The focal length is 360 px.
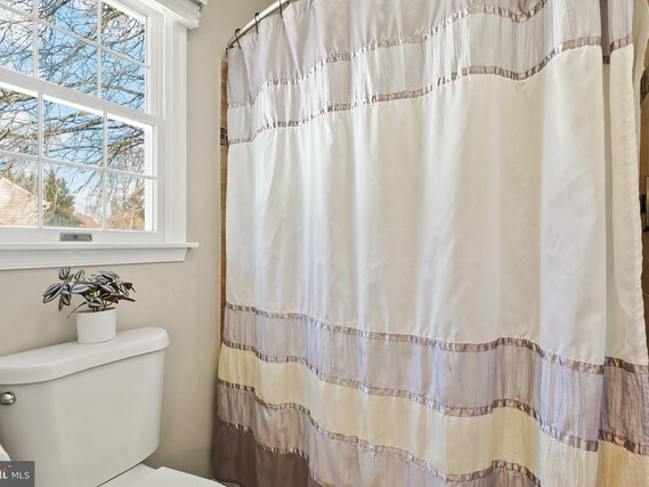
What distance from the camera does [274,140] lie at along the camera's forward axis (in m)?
1.36

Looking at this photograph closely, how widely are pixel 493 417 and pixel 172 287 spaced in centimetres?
116

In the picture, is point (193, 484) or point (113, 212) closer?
point (193, 484)

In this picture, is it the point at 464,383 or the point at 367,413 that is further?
the point at 367,413

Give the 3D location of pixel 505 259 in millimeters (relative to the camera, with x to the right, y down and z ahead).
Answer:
(466, 41, 924)

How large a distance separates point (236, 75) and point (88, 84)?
0.57 metres

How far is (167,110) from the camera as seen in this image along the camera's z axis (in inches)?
54.5

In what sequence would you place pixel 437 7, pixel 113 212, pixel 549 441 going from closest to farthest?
pixel 549 441
pixel 437 7
pixel 113 212

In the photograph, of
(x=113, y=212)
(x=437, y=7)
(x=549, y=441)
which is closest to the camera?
(x=549, y=441)

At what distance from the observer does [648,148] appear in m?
1.19

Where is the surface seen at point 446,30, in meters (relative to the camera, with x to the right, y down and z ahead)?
(0.33, -0.58, 0.98)

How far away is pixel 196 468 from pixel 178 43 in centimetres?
173

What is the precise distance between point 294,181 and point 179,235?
513 millimetres

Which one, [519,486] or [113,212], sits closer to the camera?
[519,486]

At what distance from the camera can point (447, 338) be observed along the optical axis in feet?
3.19

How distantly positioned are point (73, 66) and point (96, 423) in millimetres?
1115

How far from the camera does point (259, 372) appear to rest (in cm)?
143

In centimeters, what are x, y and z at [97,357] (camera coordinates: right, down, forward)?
(-64, 32, 100)

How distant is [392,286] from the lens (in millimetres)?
1079

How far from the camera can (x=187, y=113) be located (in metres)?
1.44

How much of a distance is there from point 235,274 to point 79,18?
40.8 inches

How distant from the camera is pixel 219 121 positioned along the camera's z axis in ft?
5.08

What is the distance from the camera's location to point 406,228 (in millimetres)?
1061
